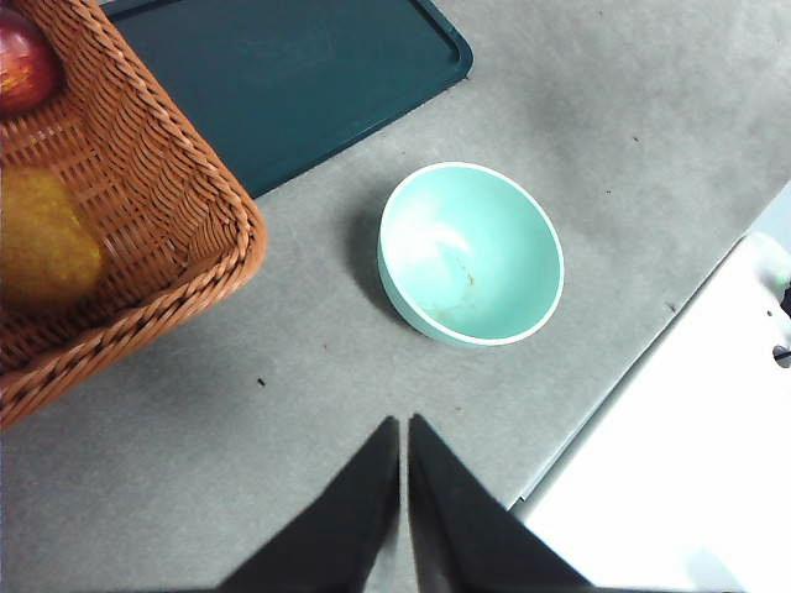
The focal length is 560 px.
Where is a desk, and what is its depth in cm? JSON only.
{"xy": [310, 409], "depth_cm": 32.4}
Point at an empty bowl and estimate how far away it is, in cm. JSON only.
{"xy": [470, 253], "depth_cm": 40.0}
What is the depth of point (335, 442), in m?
0.322
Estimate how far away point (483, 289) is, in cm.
39.0
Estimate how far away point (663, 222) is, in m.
0.477
